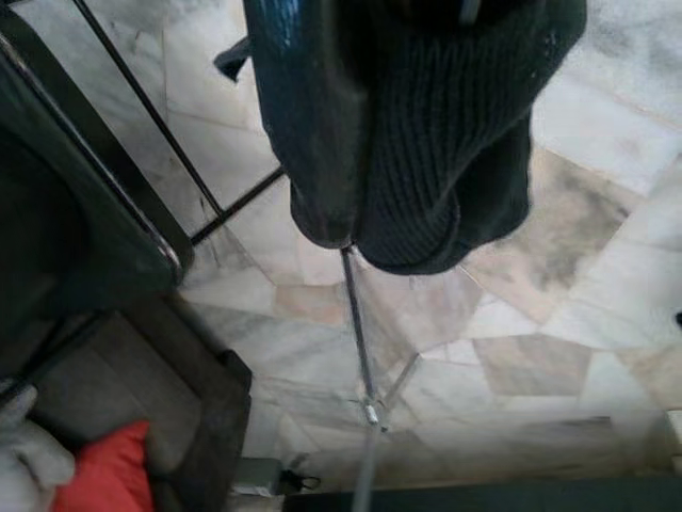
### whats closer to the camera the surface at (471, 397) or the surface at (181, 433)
The surface at (181, 433)

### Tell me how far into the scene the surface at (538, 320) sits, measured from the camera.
1010 mm

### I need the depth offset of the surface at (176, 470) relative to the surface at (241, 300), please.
-188 mm

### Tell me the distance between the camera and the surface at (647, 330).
982 mm

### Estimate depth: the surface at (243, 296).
1111 mm

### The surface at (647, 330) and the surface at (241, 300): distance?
982 mm

